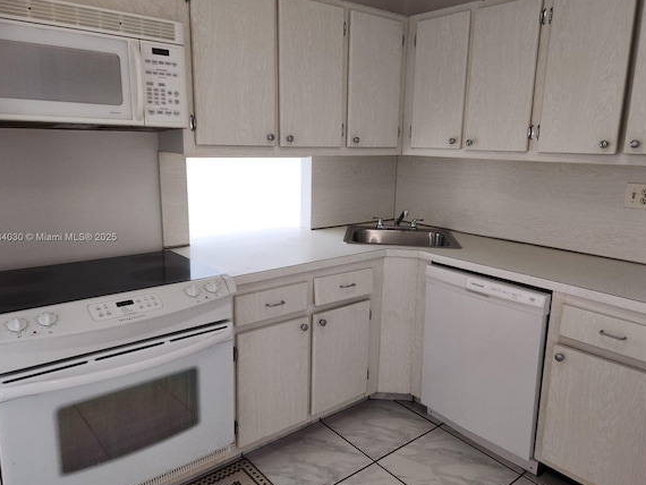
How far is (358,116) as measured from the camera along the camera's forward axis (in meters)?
2.48

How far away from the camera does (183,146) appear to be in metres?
1.94

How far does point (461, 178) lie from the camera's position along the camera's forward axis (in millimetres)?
2798

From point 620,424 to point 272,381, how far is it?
4.39ft

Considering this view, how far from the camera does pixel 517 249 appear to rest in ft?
7.83

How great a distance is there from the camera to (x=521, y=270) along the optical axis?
1.99m

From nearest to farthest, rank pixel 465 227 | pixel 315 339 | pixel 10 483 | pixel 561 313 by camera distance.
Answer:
pixel 10 483
pixel 561 313
pixel 315 339
pixel 465 227

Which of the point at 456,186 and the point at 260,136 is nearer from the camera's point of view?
the point at 260,136

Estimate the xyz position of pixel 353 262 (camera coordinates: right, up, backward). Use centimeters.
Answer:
(14, -9, -225)

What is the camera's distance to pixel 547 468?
6.83 feet

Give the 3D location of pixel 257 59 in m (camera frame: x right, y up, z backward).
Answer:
(-0.28, 0.79, -2.07)

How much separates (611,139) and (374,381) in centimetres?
157

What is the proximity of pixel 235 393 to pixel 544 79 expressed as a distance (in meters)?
1.87

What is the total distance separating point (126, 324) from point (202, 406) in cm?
48

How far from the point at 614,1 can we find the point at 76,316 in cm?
221

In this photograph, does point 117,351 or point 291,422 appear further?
point 291,422

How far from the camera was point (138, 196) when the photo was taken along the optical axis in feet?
7.04

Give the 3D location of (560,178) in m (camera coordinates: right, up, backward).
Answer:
(1.19, 0.32, -2.37)

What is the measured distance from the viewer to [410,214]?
10.2ft

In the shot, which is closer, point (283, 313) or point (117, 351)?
point (117, 351)

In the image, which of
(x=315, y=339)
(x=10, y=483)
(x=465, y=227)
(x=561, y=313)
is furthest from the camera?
(x=465, y=227)

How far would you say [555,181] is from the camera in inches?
94.2

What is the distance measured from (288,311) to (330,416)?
0.77 m
